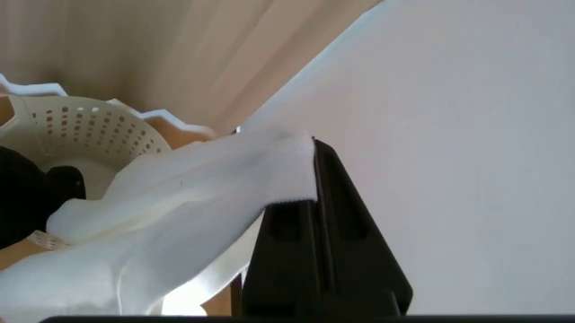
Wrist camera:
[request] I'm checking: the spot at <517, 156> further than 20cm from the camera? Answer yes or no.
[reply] yes
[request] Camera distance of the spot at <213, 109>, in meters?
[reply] 1.264m
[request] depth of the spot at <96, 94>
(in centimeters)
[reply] 108.9cm
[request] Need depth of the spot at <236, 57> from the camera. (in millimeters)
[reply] 1001mm
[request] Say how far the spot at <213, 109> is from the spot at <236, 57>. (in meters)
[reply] 0.327m
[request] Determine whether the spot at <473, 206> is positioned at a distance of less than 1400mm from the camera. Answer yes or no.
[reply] yes
